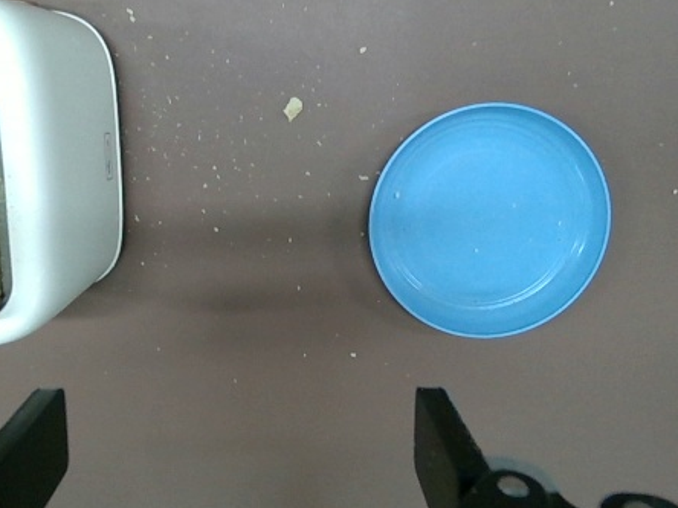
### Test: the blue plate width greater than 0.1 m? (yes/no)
Yes

